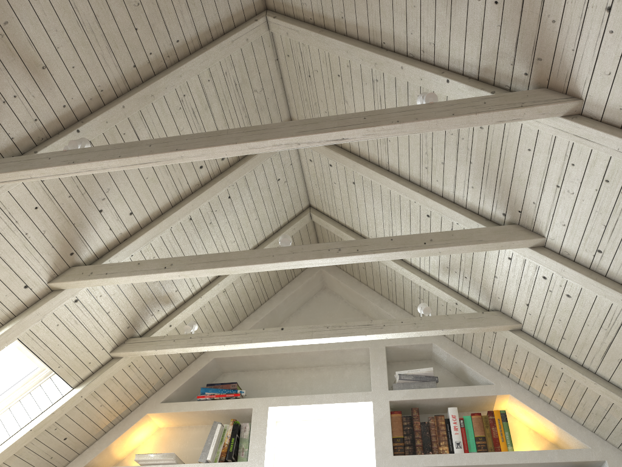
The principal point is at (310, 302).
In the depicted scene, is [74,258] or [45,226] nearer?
[45,226]

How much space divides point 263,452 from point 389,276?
125 cm

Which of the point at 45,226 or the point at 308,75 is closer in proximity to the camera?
the point at 45,226

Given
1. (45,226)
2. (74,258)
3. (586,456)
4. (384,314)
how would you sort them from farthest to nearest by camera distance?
(384,314), (586,456), (74,258), (45,226)

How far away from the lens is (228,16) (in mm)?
2283

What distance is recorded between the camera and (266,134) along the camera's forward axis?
175 centimetres

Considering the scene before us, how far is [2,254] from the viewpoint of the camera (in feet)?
7.10

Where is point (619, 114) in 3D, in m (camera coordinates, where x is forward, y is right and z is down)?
(1.55, 0.89, -0.55)

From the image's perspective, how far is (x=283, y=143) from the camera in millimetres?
1745

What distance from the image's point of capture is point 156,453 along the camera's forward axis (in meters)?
3.27

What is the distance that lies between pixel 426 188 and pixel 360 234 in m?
0.75

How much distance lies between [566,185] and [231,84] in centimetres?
153

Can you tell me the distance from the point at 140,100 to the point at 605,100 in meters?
1.69

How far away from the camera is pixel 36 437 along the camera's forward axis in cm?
281

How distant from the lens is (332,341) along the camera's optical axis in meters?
2.71

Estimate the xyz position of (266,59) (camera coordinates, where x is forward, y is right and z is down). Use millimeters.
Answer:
(2535, -212, -1153)

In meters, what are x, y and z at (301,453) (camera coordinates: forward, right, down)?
(3.29, -0.06, 0.93)

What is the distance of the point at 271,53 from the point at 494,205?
1.28m

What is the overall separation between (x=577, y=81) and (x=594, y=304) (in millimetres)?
921

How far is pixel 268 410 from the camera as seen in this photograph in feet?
10.2

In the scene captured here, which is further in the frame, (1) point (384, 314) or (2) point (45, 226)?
(1) point (384, 314)

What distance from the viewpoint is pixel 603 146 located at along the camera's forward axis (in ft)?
5.27

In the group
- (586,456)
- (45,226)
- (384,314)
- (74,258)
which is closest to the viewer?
(45,226)
